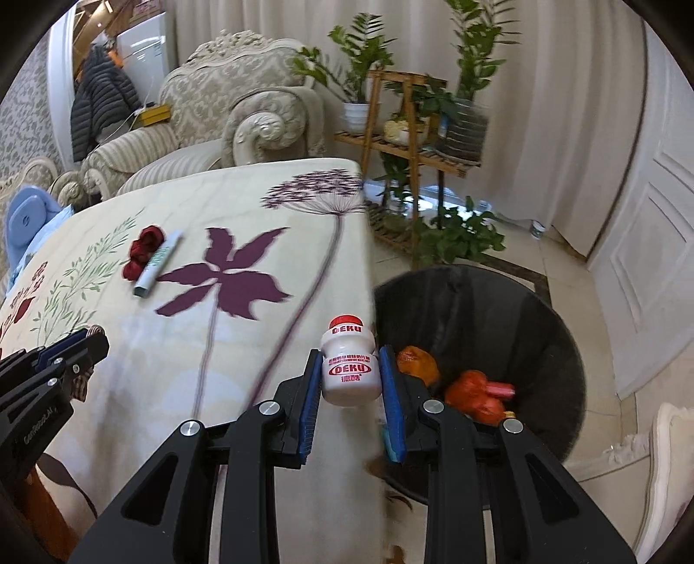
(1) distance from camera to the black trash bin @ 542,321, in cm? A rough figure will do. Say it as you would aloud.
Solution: Twenty-six centimetres.
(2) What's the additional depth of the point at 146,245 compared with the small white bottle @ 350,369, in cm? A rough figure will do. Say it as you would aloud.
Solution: Ten centimetres.
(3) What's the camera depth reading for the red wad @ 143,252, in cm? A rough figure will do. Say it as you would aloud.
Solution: Twenty centimetres.
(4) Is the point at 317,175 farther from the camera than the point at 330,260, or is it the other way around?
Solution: The point at 317,175.
